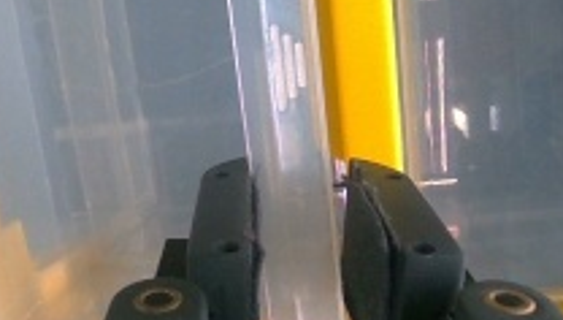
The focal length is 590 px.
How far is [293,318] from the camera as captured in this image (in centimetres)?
10.7

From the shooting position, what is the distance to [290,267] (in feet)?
0.35

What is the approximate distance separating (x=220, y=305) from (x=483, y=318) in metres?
0.03

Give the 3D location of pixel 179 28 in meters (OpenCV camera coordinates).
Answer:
(-0.030, -0.038, 0.172)

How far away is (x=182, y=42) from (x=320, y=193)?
8.8 centimetres

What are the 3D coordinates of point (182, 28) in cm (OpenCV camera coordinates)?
(-2.9, -3.8, 17.2)

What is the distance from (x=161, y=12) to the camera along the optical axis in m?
0.17

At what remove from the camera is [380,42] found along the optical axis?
0.12 m

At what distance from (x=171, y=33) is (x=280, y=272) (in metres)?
0.09

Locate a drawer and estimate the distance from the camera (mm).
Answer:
(285, 196), 104 mm

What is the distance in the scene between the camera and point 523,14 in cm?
17.6

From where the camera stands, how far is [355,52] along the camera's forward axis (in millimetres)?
103

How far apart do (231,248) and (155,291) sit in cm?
1.2

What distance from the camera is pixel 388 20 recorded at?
0.12 meters

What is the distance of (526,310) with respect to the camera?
0.07 meters
